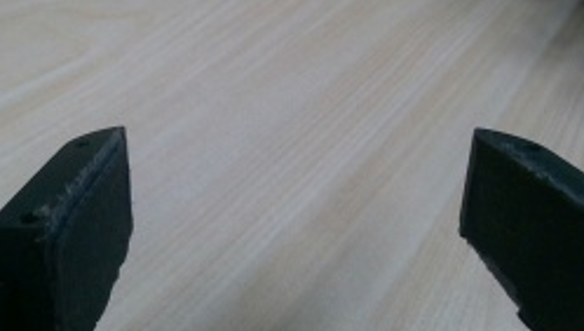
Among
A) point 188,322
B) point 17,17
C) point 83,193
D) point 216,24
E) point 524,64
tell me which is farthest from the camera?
point 524,64

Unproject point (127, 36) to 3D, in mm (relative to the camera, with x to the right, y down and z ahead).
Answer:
(-60, -47, 179)

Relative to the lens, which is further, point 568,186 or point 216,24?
point 216,24

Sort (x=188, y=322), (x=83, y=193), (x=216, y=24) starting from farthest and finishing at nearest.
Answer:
(x=216, y=24) > (x=188, y=322) > (x=83, y=193)

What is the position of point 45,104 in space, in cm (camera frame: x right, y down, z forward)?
(-7.7, -1.9, 15.1)

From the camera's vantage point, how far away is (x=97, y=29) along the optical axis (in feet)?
0.58

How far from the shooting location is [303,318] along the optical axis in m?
0.14

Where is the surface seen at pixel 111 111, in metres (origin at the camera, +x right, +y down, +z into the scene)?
(-0.057, -0.017, 0.157)

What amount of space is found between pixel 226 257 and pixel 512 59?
0.17 meters

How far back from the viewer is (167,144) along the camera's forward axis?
0.15m

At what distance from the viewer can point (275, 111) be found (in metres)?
0.18

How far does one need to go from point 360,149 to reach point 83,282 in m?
0.12

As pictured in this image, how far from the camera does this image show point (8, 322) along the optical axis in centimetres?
6.7

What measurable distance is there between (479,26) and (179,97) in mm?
156

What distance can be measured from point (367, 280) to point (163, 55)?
103mm

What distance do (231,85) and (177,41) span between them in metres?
0.03

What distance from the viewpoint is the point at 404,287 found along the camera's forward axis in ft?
0.49

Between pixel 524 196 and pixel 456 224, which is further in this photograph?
pixel 456 224

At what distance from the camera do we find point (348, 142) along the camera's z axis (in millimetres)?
177

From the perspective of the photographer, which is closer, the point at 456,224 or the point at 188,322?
the point at 188,322

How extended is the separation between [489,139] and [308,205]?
2.78 inches

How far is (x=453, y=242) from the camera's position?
164 mm

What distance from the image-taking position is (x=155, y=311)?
0.12 m
